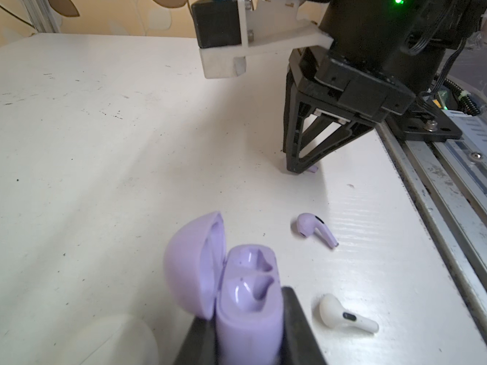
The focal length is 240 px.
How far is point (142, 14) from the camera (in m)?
0.607
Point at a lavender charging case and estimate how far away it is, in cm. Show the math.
Position in the image: (230, 287)
Edges: (202, 318), (277, 270)
Size in pixels = sqrt((277 - 202)^2 + (318 - 270)^2) = 89 px
Physical size: about 2.8 cm
Distance = focal length * physical size / size in pixels = 240 * 2.8 / 89 = 7.6 cm
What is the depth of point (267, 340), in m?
0.070
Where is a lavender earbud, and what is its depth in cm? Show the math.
Position in the image: (310, 222)
Edges: (296, 220), (334, 236)
Size in pixels = sqrt((334 - 296)^2 + (236 - 220)^2) = 41 px
Physical size: about 2.9 cm
Distance = focal length * physical size / size in pixels = 240 * 2.9 / 41 = 17.0 cm
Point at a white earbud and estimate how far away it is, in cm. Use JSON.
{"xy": [336, 316], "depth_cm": 13.6}
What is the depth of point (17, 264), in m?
0.165
